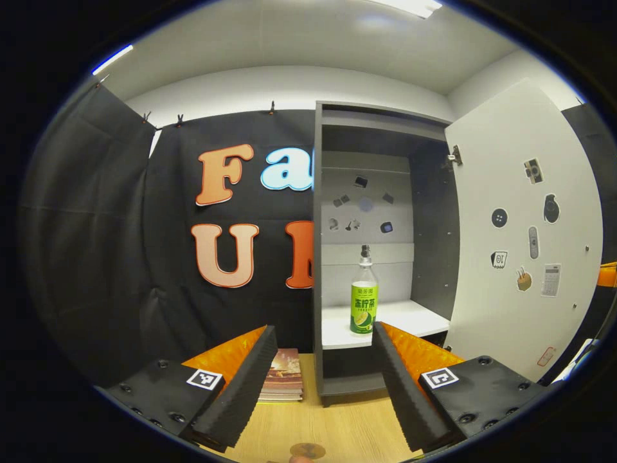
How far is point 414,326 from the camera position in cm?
43.2

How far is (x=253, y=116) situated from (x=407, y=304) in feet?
4.021

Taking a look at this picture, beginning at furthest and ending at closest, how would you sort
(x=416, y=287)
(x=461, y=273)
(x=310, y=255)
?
(x=310, y=255) > (x=416, y=287) > (x=461, y=273)

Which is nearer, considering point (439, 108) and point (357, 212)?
point (357, 212)

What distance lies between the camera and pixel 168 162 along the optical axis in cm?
85.8

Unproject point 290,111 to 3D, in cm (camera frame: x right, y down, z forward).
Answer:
(-11.1, -73.0, 93.1)

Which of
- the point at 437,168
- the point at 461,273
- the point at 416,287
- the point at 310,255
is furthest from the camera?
the point at 310,255

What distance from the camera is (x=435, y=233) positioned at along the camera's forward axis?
0.552 m

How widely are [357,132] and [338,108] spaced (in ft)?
0.314

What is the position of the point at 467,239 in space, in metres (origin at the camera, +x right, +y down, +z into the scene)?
(0.385, 0.021, 0.392)

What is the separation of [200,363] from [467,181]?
58.7 cm

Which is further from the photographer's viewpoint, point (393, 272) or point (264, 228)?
point (264, 228)

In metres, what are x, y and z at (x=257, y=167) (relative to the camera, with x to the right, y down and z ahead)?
(-0.242, -0.338, 0.900)

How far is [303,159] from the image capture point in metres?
0.916

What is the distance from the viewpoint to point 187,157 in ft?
2.892

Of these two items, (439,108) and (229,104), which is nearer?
(229,104)

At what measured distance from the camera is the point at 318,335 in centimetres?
38.8

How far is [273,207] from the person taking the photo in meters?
0.878

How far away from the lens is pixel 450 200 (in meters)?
0.472

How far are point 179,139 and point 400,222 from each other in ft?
3.971

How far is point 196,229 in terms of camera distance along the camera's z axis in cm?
84.9

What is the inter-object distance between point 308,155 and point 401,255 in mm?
656

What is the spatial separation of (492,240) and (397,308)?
40.4cm
